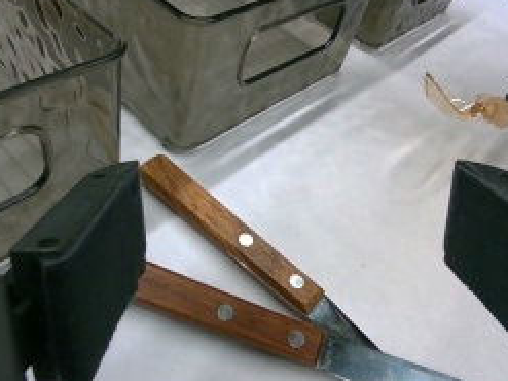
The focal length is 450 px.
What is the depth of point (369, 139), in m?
0.268
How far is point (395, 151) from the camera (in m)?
0.265
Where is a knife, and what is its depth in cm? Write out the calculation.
Location: (171, 295)
Endpoints: (315, 367), (328, 333)
Size in the image = sqrt((328 - 315)**2 + (367 - 333)**2) = 36 px
True size ~ 1.3 cm
Distance from the camera = focal length * true size / size in the image = 450 * 1.3 / 36 = 16.2 cm
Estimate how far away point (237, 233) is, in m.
0.187
